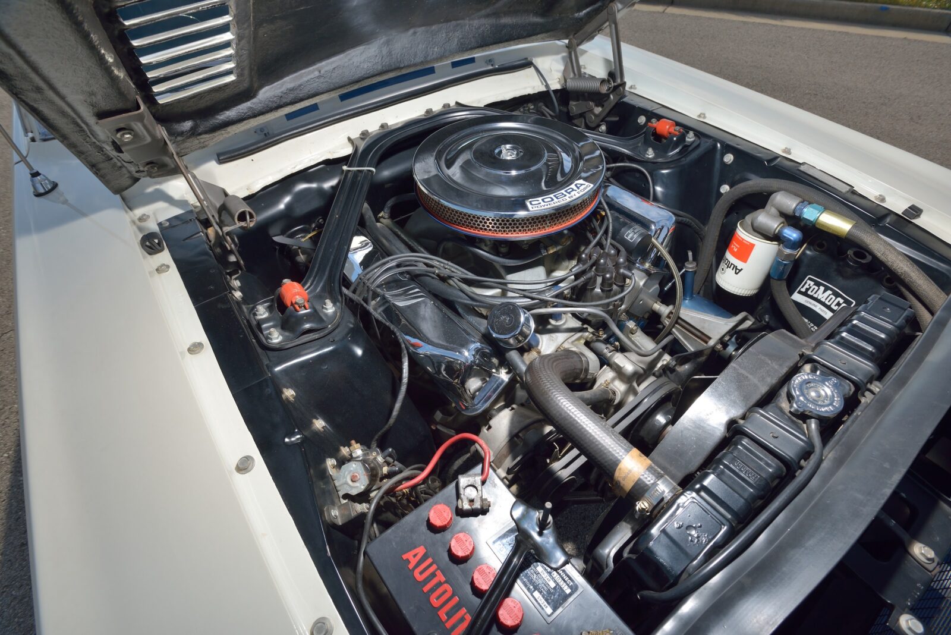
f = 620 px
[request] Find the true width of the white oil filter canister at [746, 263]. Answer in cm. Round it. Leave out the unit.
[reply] 9
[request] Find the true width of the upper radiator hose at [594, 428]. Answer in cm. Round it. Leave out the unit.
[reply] 5
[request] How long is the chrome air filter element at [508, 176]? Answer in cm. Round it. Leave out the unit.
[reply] 34
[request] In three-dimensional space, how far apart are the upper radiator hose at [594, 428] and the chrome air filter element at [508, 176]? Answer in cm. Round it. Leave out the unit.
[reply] 50
